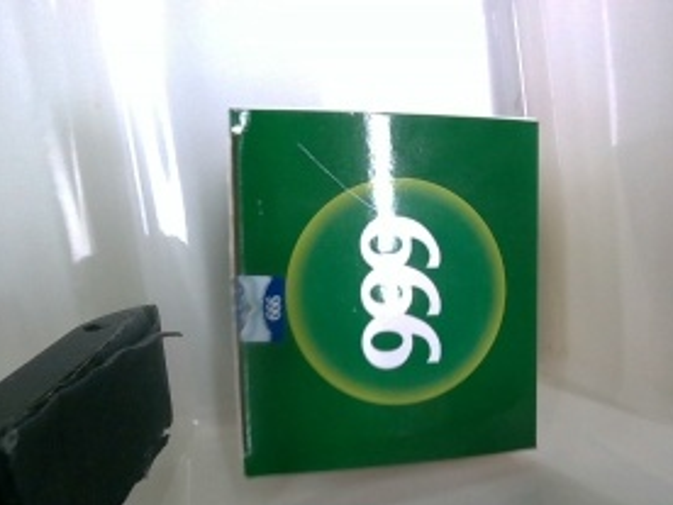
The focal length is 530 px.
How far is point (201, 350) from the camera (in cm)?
19.6
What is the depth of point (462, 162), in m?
0.133
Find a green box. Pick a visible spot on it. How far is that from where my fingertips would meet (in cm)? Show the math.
Where the fingertips would meet: pixel (426, 323), depth: about 11.2 cm
Green box: pixel (384, 201), depth: about 13.0 cm
Ahead = object depth - fingertip depth = 13.0 - 11.2 = 1.8 cm
Right of the fingertips: about -0.9 cm
Down from the fingertips: about -2.9 cm
Distance = sqrt(ahead^2 + right^2 + down^2) = sqrt(1.8^2 + (-0.9)^2 + (-2.9)^2) = 3.5 cm
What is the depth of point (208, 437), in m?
0.199
